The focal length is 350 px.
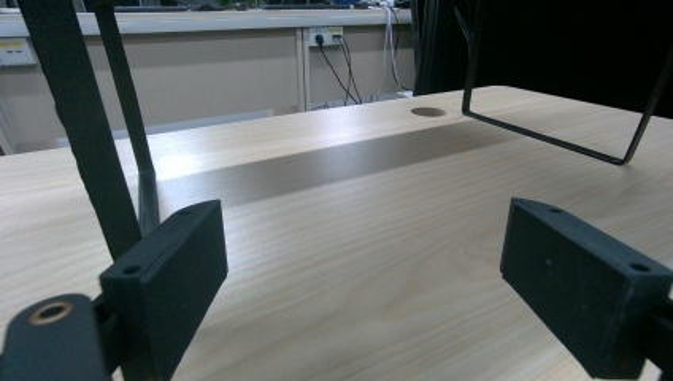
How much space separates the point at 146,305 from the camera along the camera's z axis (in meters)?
0.065

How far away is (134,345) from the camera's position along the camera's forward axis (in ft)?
0.218

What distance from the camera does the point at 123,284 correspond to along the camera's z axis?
0.209ft
